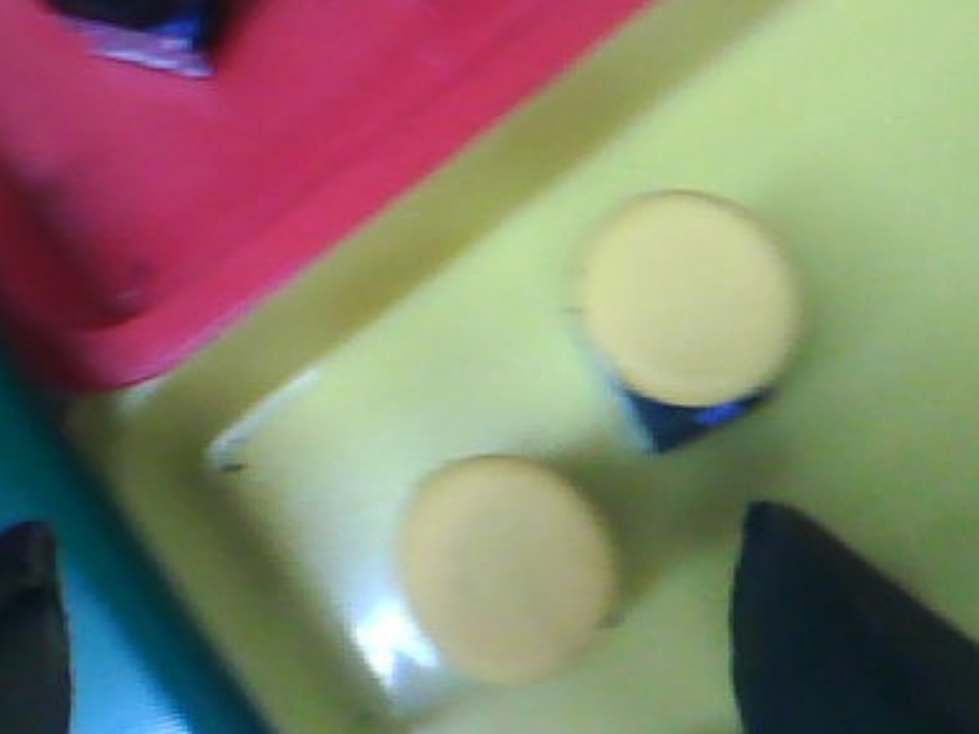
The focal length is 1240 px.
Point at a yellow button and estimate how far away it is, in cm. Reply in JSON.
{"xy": [509, 565], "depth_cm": 21.0}
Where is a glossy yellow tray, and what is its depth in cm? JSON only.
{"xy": [942, 69], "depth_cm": 29.3}
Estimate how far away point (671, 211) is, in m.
0.22
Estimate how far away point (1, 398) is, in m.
0.24
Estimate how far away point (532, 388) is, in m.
0.29
